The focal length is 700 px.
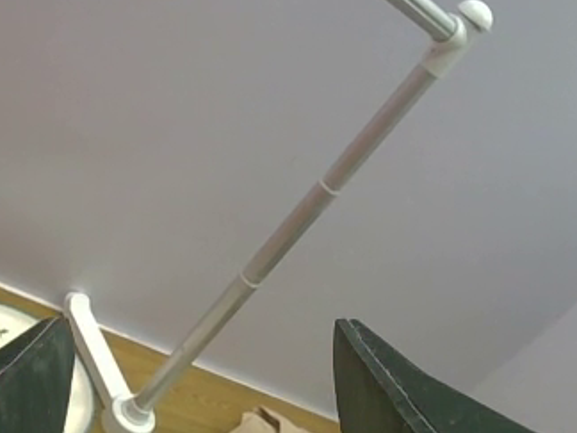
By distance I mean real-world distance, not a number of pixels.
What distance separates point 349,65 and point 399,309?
391 mm

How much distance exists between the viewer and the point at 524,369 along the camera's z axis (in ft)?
3.65

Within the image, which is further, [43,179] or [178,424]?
[178,424]

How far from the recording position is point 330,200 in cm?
63.9

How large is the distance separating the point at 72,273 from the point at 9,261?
77 millimetres

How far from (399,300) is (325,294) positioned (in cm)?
11.5

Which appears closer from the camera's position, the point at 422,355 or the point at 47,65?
the point at 47,65

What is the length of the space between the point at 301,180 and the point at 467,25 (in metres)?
0.34

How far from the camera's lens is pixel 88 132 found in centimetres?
76.1

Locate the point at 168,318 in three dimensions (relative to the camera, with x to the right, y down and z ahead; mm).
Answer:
(-164, 138, 931)

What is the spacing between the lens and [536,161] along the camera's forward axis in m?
0.93

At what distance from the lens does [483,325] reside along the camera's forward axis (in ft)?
3.54

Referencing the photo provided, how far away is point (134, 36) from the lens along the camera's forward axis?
2.350 feet

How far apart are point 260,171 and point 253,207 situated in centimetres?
5.1

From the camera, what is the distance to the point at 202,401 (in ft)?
3.02

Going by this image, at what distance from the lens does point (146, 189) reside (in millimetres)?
818

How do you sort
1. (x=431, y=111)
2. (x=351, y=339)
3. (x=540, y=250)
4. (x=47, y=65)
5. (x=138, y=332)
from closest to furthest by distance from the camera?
(x=351, y=339), (x=47, y=65), (x=431, y=111), (x=138, y=332), (x=540, y=250)

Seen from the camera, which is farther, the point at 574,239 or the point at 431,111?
the point at 574,239

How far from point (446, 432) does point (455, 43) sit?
20.35 inches

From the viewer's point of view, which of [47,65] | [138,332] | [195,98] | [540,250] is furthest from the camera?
[540,250]

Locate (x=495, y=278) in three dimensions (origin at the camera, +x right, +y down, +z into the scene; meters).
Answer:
(0.297, 0.091, 1.031)

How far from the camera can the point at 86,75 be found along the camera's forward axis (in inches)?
28.61

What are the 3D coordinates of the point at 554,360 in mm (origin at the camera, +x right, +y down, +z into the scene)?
(401, 220, 1080)
